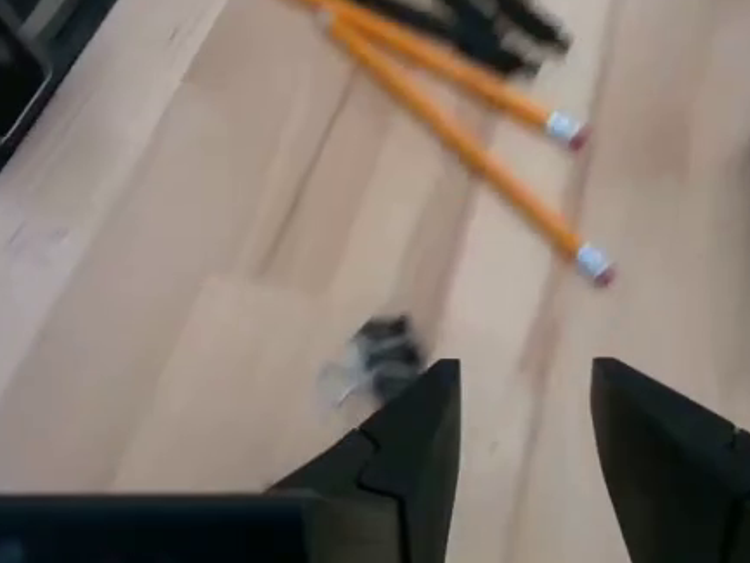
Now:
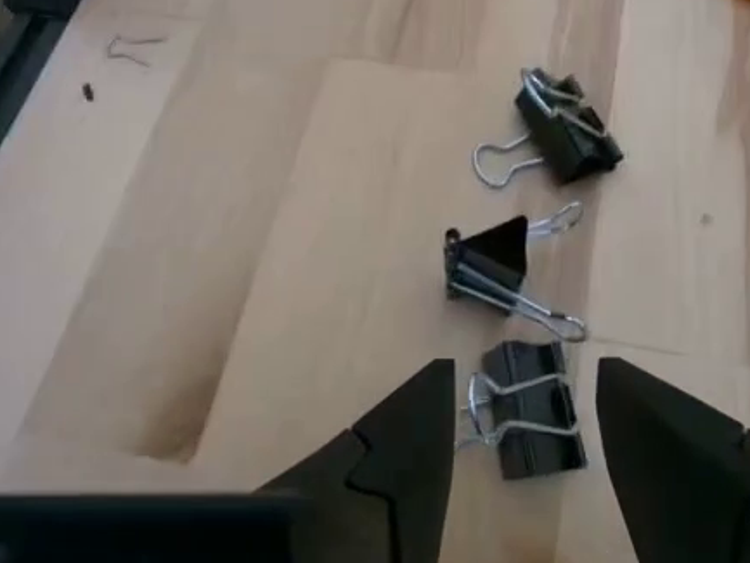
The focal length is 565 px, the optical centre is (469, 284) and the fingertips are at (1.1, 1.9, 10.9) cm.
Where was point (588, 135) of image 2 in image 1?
[409, 372]
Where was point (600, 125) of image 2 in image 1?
[422, 361]
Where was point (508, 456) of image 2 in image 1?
out of view
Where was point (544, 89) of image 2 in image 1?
[379, 333]
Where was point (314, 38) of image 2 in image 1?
[196, 253]
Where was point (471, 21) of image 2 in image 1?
[333, 252]
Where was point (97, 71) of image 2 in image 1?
out of view
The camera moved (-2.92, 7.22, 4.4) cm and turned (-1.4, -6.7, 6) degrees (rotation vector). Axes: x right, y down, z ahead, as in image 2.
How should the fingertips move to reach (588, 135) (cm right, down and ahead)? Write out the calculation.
Match in image 1: (409, 372)
Lens distortion: small
Without the rotation = (409, 372) rotated by (1.4, 6.7, -6) degrees = (484, 360)
Disparity in y = 360 - 135 = 225 px
Pixels from centre = 360 - 284 = 76 px
Depth = (focal length · move down - pixels from centre · move ahead) / disparity = (565 · 7.22 - 76 · 4.4) / 225 = (4079.3 - 334.4) / 225 = 3744.9 / 225 = 16.6 cm
Right of the camera = (x - centre x) · depth / focal length = (588 - 469) · 16.6 / 565 = 3.5 cm
Down from the camera = (y - centre y) · depth / focal length = (135 - 284) · 16.6 / 565 = -4.4 cm
From the fingertips = (right, down, depth) - fingertips = (3.5, -4.4, 16.6) - (1.1, 1.9, 10.9) = (2.4, -6.3, 5.7) cm
Would closing now pinch that exact spot? no
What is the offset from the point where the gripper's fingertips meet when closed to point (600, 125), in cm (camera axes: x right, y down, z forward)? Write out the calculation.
Match in image 1: (422, 361)
Lens distortion: small
Without the rotation = (422, 361) rotated by (1.4, 6.7, -6) degrees = (496, 348)
Disparity in y = 348 - 125 = 223 px
Pixels from centre = 348 - 284 = 64 px
Depth = (focal length · move down - pixels from centre · move ahead) / disparity = (565 · 7.22 - 64 · 4.4) / 223 = (4079.3 - 281.6) / 223 = 3797.7 / 223 = 17.0 cm
Right of the camera = (x - centre x) · depth / focal length = (600 - 469) · 17.0 / 565 = 3.9 cm
Down from the camera = (y - centre y) · depth / focal length = (125 - 284) · 17.0 / 565 = -4.8 cm
From the fingertips = (right, down, depth) - fingertips = (3.9, -4.8, 17.0) - (1.1, 1.9, 10.9) = (2.8, -6.7, 6.1) cm
Would closing now pinch that exact spot? no
